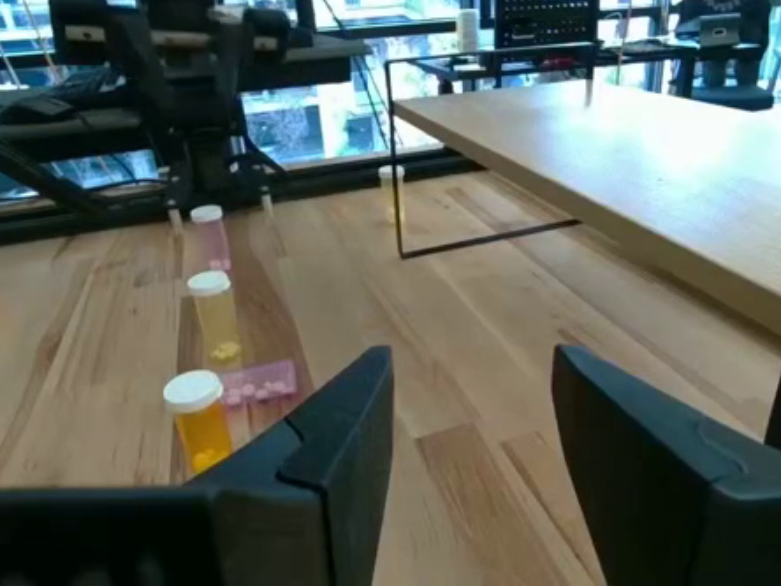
To center on the white cap seen at <192, 391>, the arm must translate left.
The image puts the white cap seen at <192, 391> at a depth of 27.3 cm.
